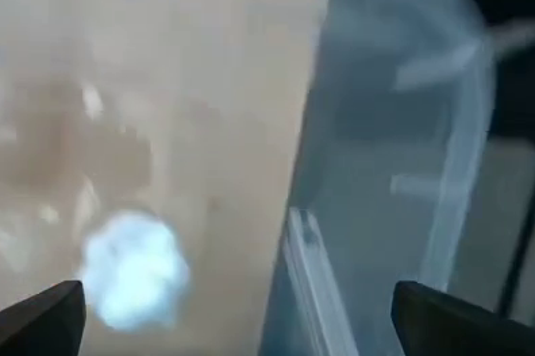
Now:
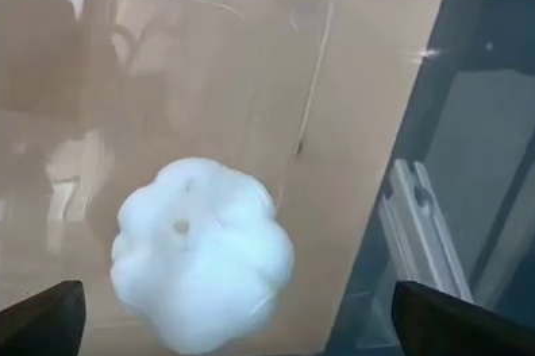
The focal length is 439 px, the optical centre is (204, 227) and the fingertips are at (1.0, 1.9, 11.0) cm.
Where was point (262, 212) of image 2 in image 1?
[167, 243]
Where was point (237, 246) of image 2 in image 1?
[149, 264]
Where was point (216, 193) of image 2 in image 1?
[134, 233]
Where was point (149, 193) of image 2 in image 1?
[99, 233]
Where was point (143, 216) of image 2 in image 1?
[95, 247]
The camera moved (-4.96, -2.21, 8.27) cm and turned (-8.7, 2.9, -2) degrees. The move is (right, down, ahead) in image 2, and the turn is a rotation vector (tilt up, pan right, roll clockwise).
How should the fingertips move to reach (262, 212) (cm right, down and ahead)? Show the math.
Same point in image 1: (167, 243)
Lens distortion: small
Without the rotation = (167, 243) rotated by (8.7, -2.9, 2) degrees = (145, 174)
Parallax in x = 145 - 262 = -117 px
Pixels from centre = 145 - 204 = -59 px
Depth = (focal length × move right - pixels from centre × move ahead) / parallax = (439 × (-4.96) - (-59) × 8.27) / (-117) = (-2177.44 - (-487.93)) / (-117) = -1689.51 / (-117) = 14.4 cm
Right of the camera = (x - centre x) × depth / focal length = (262 - 204) × 14.4 / 439 = 1.9 cm
Down from the camera = (y - centre y) × depth / focal length = (212 - 227) × 14.4 / 439 = -0.5 cm
Offset = (right, down, depth) - fingertips = (1.9, -0.5, 14.4) - (1.0, 1.9, 11.0) = (0.9, -2.4, 3.4) cm
Between the fingers? no
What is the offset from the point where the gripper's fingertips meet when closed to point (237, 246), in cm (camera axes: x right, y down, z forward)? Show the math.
Same point in image 1: (149, 264)
Lens distortion: small
Without the rotation = (149, 264) rotated by (8.7, -2.9, 2) degrees = (126, 195)
Parallax in x = 126 - 237 = -111 px
Pixels from centre = 126 - 204 = -78 px
Depth = (focal length × move right - pixels from centre × move ahead) / parallax = (439 × (-4.96) - (-78) × 8.27) / (-111) = (-2177.44 - (-645.06)) / (-111) = -1532.38 / (-111) = 13.8 cm
Right of the camera = (x - centre x) × depth / focal length = (237 - 204) × 13.8 / 439 = 1.0 cm
Down from the camera = (y - centre y) × depth / focal length = (246 - 227) × 13.8 / 439 = 0.6 cm
Offset = (right, down, depth) - fingertips = (1.0, 0.6, 13.8) - (1.0, 1.9, 11.0) = (0.0, -1.3, 2.8) cm
Between the fingers? no
